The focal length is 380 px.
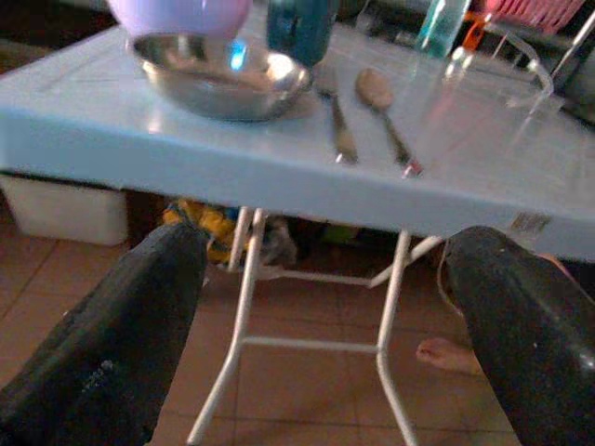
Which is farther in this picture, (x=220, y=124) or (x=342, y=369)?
(x=342, y=369)

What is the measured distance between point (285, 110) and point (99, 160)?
0.132 m

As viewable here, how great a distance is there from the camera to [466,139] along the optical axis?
1.166 ft

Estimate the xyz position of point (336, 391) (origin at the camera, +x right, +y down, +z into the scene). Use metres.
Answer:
(0.091, 0.395, 0.856)

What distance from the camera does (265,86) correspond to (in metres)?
0.320

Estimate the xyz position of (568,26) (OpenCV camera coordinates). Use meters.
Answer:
(0.648, -0.458, 0.893)

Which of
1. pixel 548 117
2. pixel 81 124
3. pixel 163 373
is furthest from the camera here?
pixel 548 117

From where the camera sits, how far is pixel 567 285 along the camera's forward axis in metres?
0.068

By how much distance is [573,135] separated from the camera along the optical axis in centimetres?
47.2

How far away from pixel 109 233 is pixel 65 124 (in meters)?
0.893

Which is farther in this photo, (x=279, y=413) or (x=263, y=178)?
(x=279, y=413)

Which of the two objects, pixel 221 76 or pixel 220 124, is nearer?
pixel 220 124

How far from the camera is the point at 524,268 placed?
2.88 inches

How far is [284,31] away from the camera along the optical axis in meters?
0.381

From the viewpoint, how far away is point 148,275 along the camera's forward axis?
71mm

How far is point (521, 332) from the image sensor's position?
0.226 ft

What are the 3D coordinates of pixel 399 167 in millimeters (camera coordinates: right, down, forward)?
(73, -36, 266)

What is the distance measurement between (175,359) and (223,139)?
0.587 feet

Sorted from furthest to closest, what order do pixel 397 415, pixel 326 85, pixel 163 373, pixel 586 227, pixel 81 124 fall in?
pixel 397 415 → pixel 326 85 → pixel 586 227 → pixel 81 124 → pixel 163 373

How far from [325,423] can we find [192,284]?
2.751ft

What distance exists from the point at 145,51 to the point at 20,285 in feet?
2.837

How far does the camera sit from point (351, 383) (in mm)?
875

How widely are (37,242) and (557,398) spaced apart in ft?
3.925
